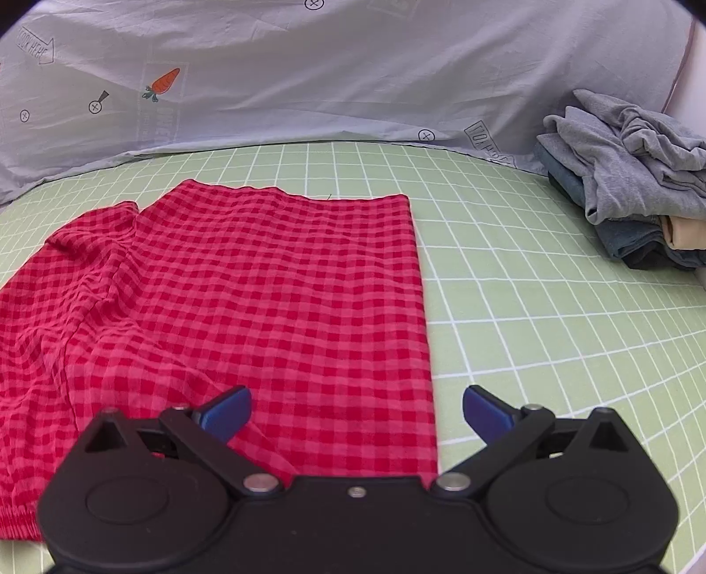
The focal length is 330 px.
distance the pale blue printed sheet at (309,80) and the garment at (265,309)
(Unit: meters)
0.418 meters

farther from camera: the pale blue printed sheet at (309,80) or the spot at (292,271)?
The pale blue printed sheet at (309,80)

What's the depth to the green sheet at (552,331) in meters?
0.258 meters

i need the depth for the garment at (265,309)
(Unit: meters)
0.242 meters

What is the distance between the spot at (584,365) and the green sheet at (552,331), measured point to point in meters?
0.044 meters

I need to know: is the spot at (571,386) nearer the camera than the spot at (333,61) is? (Y/N)
Y

Which one is closer up, the spot at (584,365) or the spot at (176,143)?
The spot at (584,365)

Can you tell me which is farther away, the spot at (163,261) or the spot at (558,62)?
The spot at (558,62)

